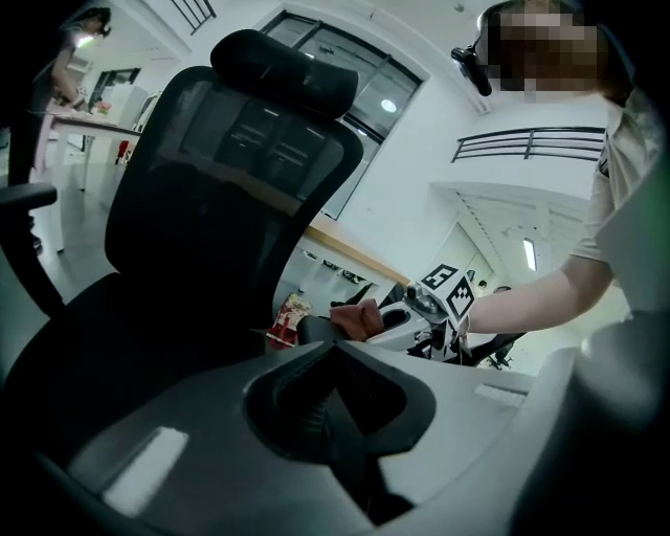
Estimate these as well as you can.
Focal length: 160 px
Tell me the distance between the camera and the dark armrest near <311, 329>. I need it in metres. 0.202 meters
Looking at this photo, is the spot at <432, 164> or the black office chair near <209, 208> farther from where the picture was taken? the spot at <432, 164>
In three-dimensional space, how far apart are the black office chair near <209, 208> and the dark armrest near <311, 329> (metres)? 0.292 meters
